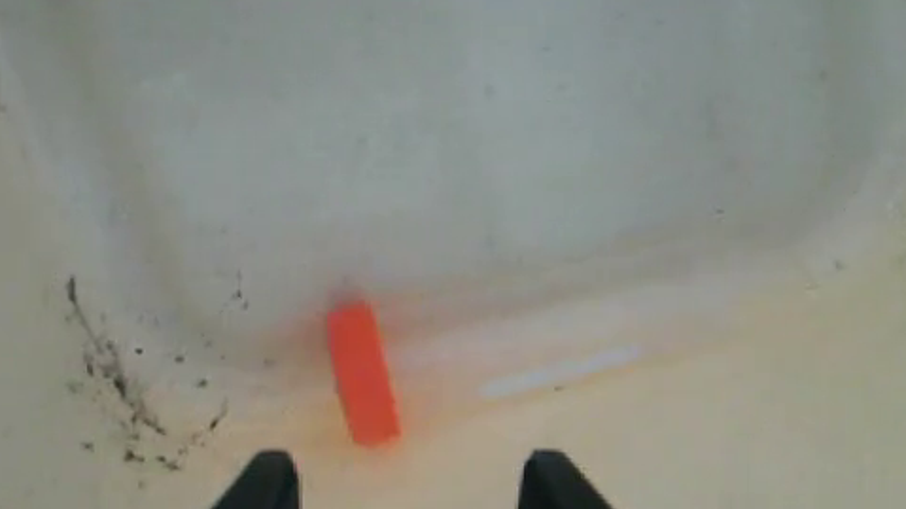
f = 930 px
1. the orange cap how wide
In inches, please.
0.5 inches
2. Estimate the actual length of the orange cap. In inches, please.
1.5 inches
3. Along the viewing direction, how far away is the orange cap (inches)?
9.5 inches
